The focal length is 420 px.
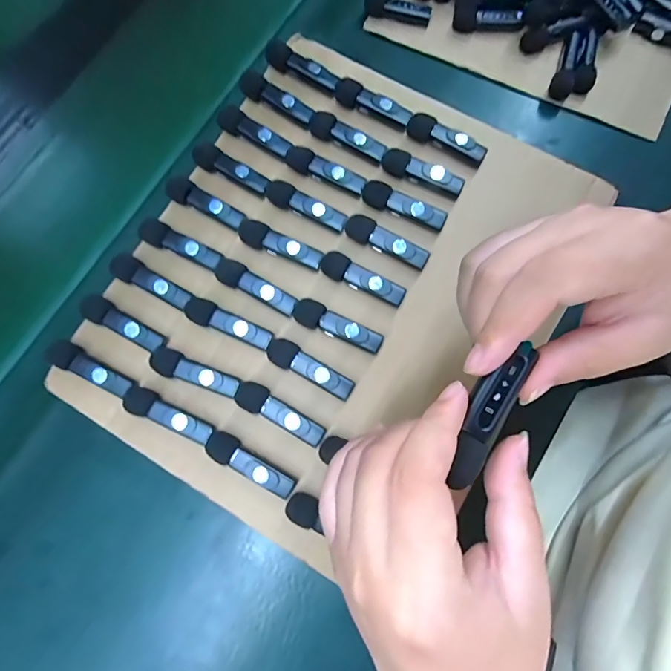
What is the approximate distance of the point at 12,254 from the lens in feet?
3.57

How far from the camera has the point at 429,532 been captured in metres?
0.14

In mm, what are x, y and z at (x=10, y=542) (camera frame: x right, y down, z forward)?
(-247, 158, 321)

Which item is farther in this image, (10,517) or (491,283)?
(10,517)

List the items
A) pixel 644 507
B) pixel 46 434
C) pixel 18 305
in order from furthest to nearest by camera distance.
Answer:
1. pixel 18 305
2. pixel 46 434
3. pixel 644 507

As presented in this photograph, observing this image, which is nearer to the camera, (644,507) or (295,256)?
(644,507)

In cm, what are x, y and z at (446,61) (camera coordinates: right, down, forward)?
(10.7, -26.3, 40.6)

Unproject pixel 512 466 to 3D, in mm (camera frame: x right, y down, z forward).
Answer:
(68, 50, 163)

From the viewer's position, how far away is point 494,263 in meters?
0.17

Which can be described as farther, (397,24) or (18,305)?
(18,305)

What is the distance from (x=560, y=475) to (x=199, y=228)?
0.39 meters

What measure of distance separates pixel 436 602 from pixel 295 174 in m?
0.30

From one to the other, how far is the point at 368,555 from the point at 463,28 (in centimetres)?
46.7

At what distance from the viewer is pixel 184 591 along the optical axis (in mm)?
317

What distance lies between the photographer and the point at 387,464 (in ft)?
0.51

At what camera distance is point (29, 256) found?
111.7cm

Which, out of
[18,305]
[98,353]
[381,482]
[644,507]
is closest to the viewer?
[381,482]

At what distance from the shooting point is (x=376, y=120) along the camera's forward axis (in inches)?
13.38

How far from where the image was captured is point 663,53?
15.39 inches

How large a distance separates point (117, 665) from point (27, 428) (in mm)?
191

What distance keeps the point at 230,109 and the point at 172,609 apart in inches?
15.04

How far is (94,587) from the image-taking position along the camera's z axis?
1.040 ft

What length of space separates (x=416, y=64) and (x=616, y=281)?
356 millimetres
